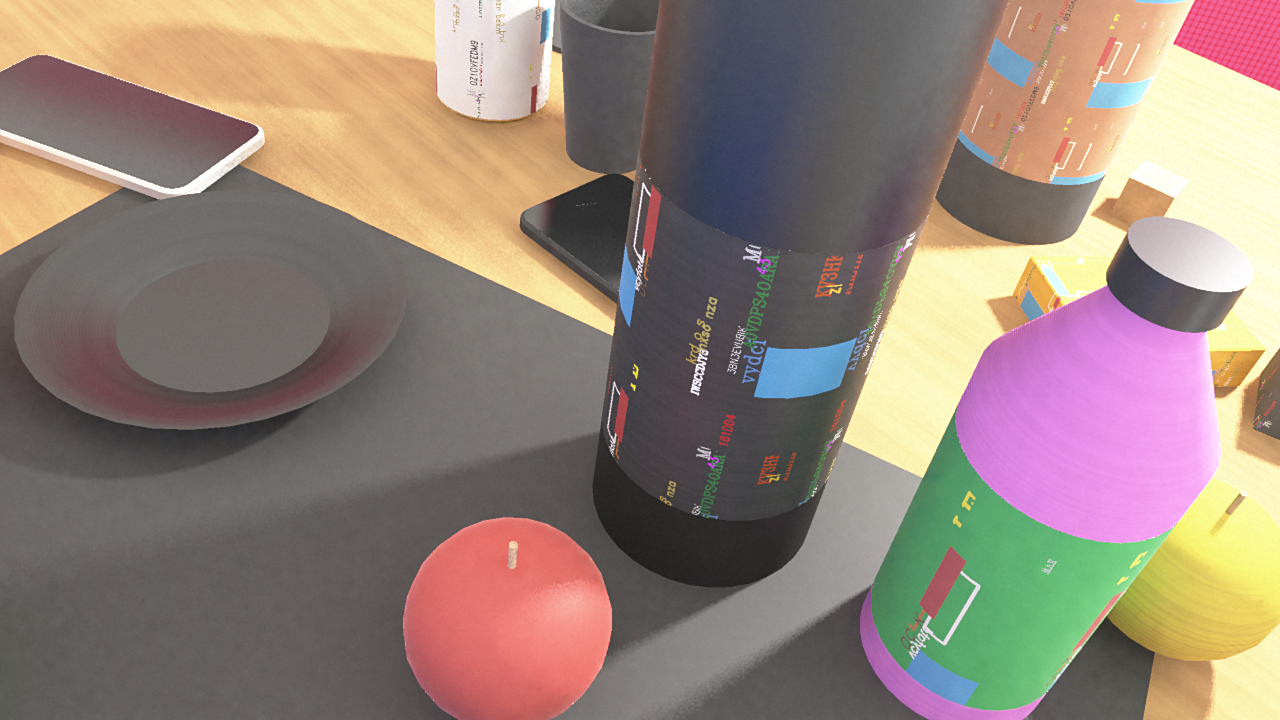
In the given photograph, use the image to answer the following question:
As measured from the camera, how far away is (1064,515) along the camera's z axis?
274 mm

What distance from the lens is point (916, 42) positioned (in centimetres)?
23.5

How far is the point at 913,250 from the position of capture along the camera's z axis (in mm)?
300

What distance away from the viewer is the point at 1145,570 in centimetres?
35.2

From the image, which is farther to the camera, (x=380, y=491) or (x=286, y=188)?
(x=286, y=188)

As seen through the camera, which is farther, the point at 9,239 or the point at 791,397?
the point at 9,239

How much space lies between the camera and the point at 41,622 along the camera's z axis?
0.338 m

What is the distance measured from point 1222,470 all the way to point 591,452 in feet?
0.925

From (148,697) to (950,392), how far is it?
0.346 metres

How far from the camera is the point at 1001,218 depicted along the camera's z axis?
1.850 ft

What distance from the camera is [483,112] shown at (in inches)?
23.08

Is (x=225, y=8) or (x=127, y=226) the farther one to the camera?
(x=225, y=8)

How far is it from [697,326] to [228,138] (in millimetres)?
347

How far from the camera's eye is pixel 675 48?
0.857 feet

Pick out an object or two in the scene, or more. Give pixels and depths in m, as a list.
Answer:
- cup [606, 79]: 0.526 m
- block [1149, 194]: 0.584 m

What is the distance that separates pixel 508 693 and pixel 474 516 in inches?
4.09

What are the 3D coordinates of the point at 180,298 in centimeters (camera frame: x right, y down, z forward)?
(-20.1, -2.7, 45.1)

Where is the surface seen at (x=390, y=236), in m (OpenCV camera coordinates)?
(-0.123, -0.061, 0.507)
